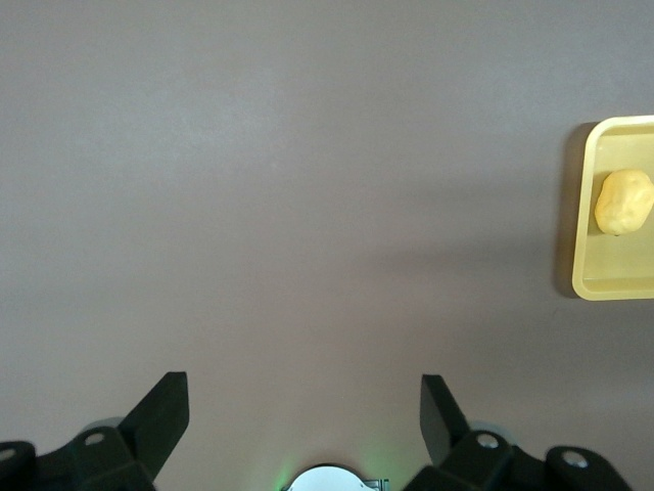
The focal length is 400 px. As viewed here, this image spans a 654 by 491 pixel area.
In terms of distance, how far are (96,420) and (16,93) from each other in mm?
535

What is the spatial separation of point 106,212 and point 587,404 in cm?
82.0

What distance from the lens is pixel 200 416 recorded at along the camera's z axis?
0.67m

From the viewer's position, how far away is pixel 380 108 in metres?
0.56

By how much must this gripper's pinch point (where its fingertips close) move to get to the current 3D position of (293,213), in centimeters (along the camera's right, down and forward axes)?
(-4.4, -11.7, 42.7)

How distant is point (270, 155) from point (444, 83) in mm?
264

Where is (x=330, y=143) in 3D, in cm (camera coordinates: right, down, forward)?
(0.1, -15.2, 56.8)

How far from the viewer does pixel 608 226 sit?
55.4 centimetres

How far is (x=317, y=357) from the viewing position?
63.9 cm

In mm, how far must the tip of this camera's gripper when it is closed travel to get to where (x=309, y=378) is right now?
506

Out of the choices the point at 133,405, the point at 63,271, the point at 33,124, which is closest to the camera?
the point at 33,124

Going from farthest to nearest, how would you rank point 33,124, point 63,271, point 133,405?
point 133,405 → point 63,271 → point 33,124

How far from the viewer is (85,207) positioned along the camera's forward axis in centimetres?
59.9

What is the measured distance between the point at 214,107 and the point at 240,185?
4.52 inches

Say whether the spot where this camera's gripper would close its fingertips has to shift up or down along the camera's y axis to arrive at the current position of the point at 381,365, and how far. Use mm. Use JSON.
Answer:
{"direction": "down", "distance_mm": 124}

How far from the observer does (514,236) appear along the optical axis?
1.928 feet

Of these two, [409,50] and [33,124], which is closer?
[409,50]

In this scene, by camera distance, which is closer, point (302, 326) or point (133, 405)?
point (302, 326)

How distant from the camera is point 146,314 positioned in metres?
0.63

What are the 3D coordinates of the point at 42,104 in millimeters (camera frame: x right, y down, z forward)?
(-417, -210, 568)

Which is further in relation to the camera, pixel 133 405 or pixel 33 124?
pixel 133 405

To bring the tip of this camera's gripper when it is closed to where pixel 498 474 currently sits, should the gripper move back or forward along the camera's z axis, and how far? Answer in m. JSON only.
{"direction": "back", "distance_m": 0.071}

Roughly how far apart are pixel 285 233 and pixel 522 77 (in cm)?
39.9

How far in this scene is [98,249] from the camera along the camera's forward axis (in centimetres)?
61.3

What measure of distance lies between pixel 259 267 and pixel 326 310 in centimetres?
12.4

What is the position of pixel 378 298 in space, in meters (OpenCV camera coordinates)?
(0.075, 0.075, 0.614)

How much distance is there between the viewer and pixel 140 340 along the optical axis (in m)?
0.64
